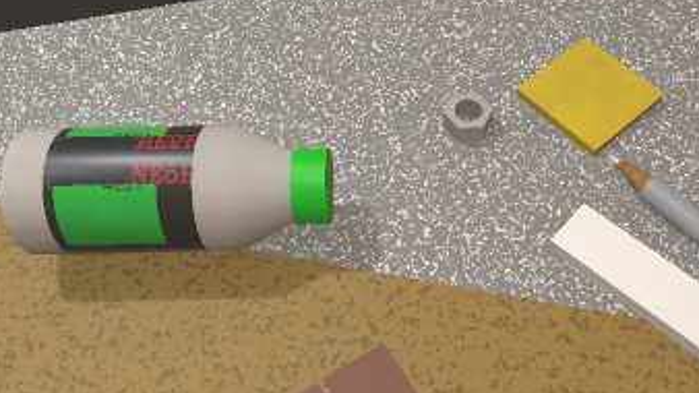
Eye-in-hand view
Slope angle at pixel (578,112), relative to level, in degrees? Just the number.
0

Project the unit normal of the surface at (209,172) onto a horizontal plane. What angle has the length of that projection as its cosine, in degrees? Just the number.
70

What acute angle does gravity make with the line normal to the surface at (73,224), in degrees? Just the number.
64

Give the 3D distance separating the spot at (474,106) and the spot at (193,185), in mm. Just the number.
131

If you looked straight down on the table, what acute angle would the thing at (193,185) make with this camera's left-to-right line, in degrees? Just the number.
2

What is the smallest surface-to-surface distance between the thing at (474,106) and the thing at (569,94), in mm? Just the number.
19

